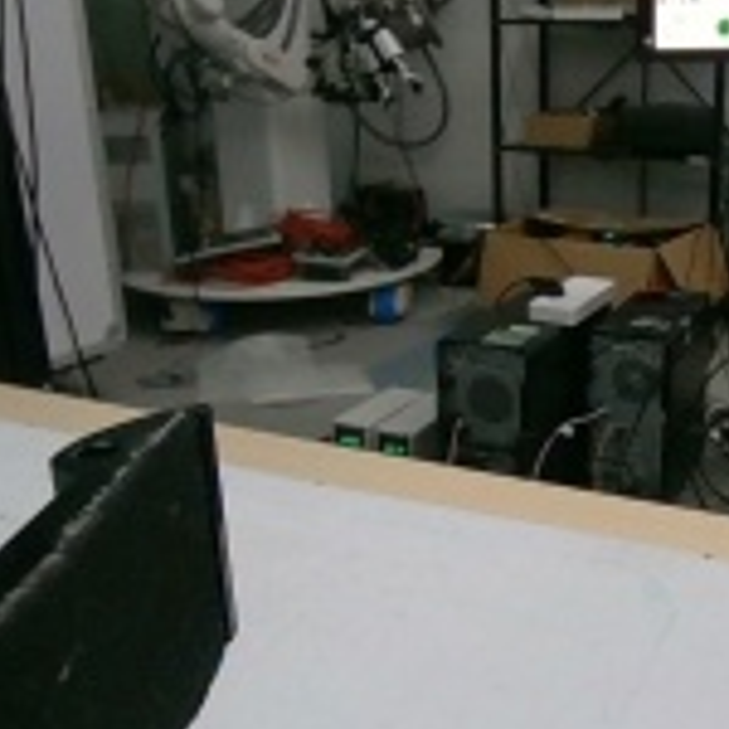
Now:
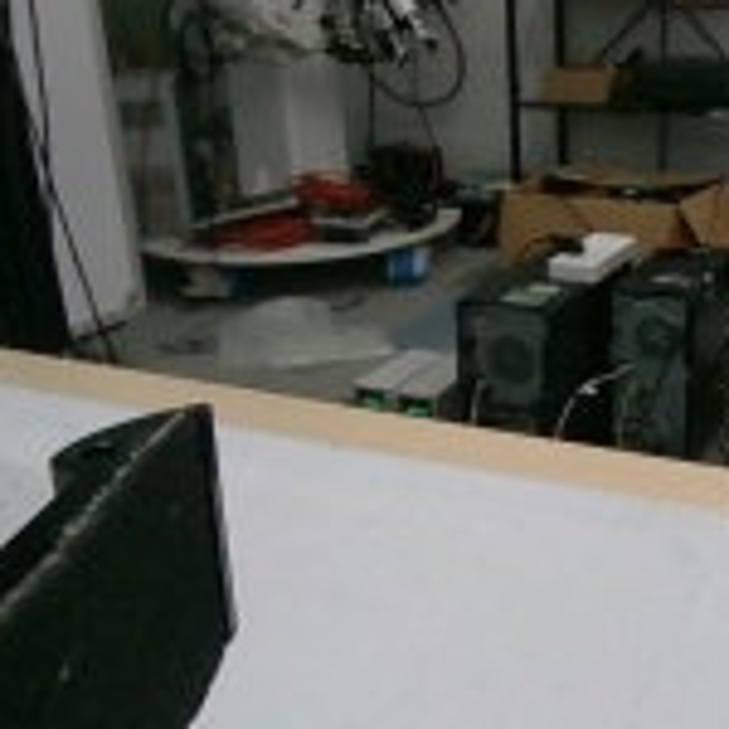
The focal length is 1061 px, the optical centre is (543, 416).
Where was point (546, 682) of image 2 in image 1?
[522, 716]
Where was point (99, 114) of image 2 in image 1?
[86, 149]
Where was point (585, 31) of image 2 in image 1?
[568, 77]
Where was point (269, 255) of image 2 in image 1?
[251, 290]
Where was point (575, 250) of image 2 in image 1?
[555, 292]
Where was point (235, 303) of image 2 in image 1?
[215, 338]
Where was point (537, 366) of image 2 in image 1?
[515, 406]
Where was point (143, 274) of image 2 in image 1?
[124, 308]
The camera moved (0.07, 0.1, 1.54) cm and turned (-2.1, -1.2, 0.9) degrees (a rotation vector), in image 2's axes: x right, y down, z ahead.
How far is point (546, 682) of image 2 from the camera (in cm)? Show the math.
Match in image 1: (522, 716)
Lens distortion: small
Corrected for the turn = (522, 716) rotated by (2.1, 1.2, -0.9) degrees = (549, 674)
Shift in y = 674 - 682 = -8 px, too small to triangulate
Depth by eye: about 34.6 cm
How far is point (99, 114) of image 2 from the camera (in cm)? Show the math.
Match in image 1: (86, 149)
Lens distortion: small
Corrected for the turn = (86, 149) rotated by (2.1, 1.2, -0.9) degrees = (103, 117)
Shift in x = 103 - 99 = 4 px, too small to triangulate
Depth by eye: about 266.1 cm
